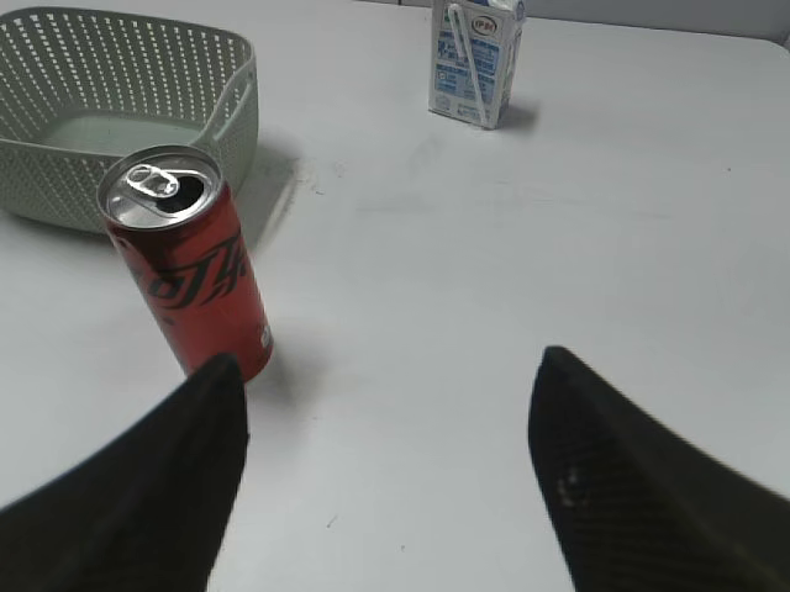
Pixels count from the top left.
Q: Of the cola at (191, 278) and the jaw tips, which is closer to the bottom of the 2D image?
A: The jaw tips are nearer the bottom of the 2D image than the cola at (191, 278).
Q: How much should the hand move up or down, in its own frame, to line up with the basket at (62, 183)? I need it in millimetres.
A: Move 35 millimetres down.
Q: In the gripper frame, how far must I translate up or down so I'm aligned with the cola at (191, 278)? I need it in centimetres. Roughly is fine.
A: You'd move 5 centimetres down.
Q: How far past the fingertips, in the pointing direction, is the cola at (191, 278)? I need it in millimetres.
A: The cola at (191, 278): 159 millimetres.
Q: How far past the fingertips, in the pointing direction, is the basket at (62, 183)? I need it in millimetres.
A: The basket at (62, 183): 283 millimetres.
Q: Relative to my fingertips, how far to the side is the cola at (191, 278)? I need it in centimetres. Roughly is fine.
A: Should be 9 centimetres to the left.
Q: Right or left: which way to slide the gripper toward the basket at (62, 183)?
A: The answer is left.
